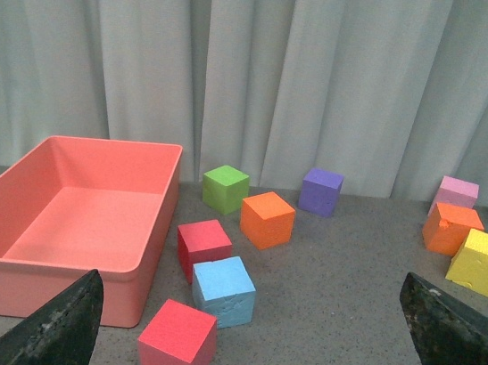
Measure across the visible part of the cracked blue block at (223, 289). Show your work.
Real size ≈ 8.0 cm
Edge pixels: (218, 260), (230, 326)
Apparent size = sqrt((230 - 218)^2 + (326 - 260)^2) = 67 px
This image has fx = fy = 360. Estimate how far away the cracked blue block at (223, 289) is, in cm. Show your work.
Depth = focal length * real size / apparent size = 360 * 8.0 / 67 = 43.0 cm
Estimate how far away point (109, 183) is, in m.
0.668
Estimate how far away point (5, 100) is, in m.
0.687
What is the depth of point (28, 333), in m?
0.071
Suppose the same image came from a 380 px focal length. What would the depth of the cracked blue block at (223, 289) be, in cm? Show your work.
Depth = focal length * real size / apparent size = 380 * 8.0 / 67 = 45.4 cm
